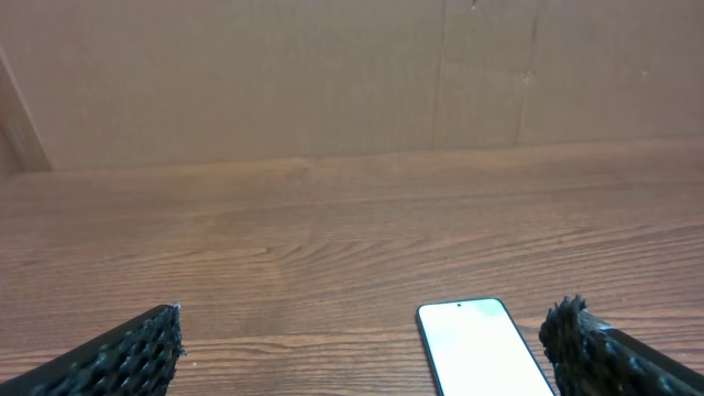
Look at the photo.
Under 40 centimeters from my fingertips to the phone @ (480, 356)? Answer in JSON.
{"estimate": true}
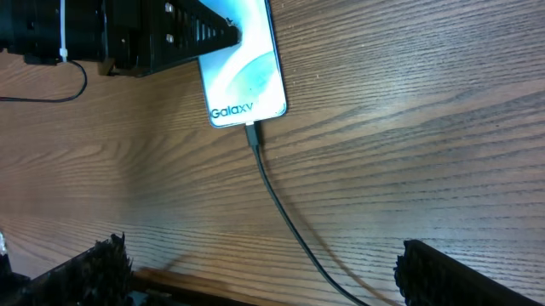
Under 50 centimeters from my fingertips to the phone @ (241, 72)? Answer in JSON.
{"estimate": true}
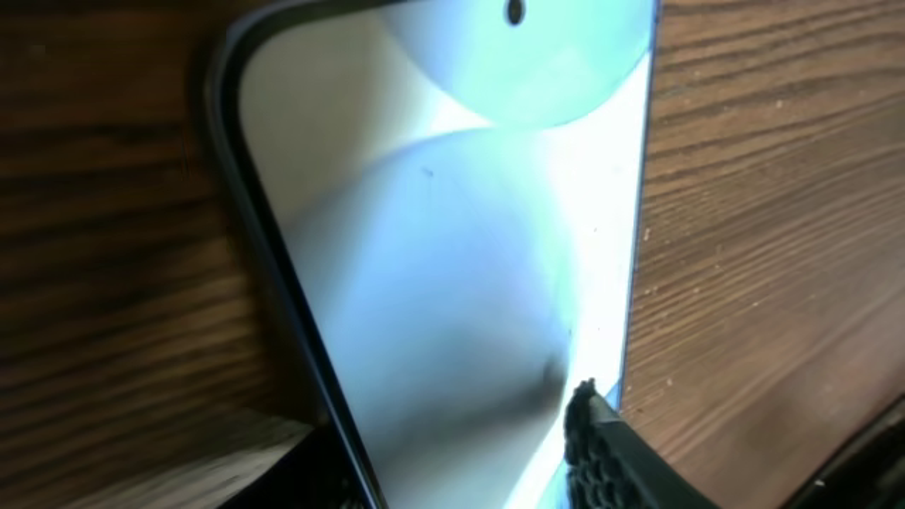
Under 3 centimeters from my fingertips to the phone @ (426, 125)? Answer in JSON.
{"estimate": false}
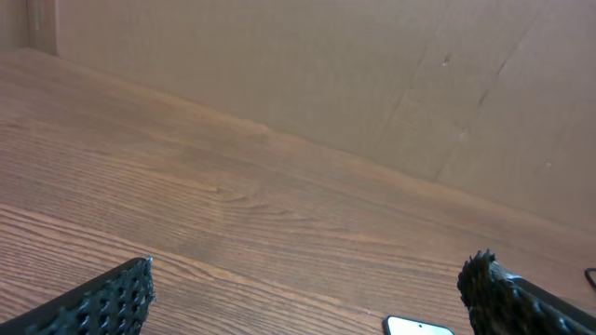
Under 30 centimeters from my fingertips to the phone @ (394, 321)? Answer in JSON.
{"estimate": true}
